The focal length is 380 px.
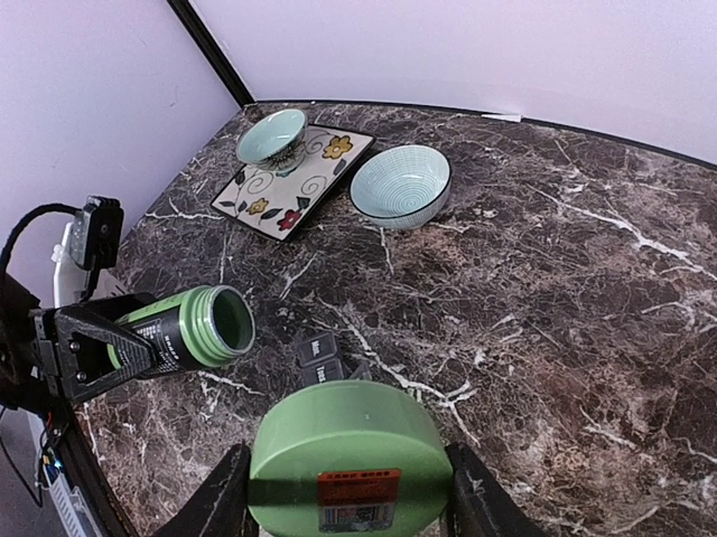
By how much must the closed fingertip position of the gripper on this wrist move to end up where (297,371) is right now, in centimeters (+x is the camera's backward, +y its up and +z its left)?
(-28.8, -5.3, 5.2)

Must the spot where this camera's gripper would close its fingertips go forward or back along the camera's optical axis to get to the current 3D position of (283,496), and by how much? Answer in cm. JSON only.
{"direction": "back", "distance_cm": 1.9}

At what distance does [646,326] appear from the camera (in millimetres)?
265

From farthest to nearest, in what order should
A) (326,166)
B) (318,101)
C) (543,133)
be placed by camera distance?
(318,101) → (326,166) → (543,133)

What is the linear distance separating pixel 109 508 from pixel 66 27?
82.3 cm

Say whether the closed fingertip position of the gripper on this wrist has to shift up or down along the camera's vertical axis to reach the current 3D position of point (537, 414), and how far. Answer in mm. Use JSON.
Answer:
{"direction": "down", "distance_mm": 66}

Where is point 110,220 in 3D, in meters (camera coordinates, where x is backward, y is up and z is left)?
(-0.247, 0.036, 0.177)

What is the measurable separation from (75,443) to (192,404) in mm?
258

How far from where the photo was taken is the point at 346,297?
41.1 cm

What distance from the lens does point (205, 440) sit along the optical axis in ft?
1.223

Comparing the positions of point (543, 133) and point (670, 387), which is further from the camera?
point (543, 133)

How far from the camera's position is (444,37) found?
45.1cm

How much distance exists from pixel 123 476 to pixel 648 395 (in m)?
0.573

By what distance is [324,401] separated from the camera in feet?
0.263

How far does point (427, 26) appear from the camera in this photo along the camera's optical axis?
1.473 feet

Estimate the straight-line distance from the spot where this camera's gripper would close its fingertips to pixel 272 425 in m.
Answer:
0.027

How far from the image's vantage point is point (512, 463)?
0.257 meters

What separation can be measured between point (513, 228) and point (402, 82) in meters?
0.335

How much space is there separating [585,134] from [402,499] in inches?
19.35

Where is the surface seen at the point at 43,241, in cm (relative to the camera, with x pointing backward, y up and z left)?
(-60.6, 5.7, 61.6)

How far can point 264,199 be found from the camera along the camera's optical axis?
1.813 ft

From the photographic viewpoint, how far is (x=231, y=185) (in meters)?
0.605

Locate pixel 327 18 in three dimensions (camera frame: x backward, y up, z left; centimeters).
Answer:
(-52.9, 40.6, 3.3)

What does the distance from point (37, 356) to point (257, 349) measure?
23.6 cm

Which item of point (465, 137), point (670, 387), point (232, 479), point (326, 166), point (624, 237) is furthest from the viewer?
point (326, 166)

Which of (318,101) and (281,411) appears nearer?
(281,411)

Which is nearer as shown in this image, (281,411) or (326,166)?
(281,411)
